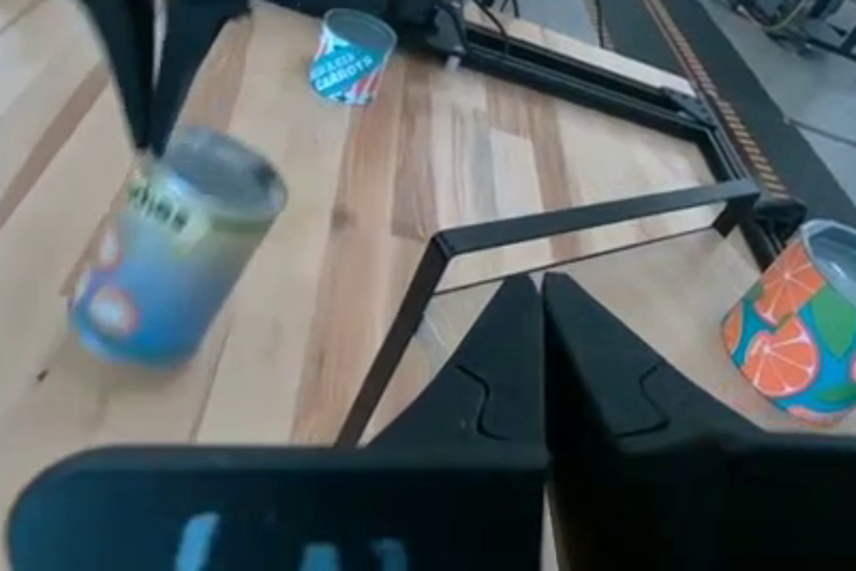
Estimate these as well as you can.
Q1. More than 4.3 centimetres wide: is that true of the pale blue label? Answer yes or no.
A1. yes

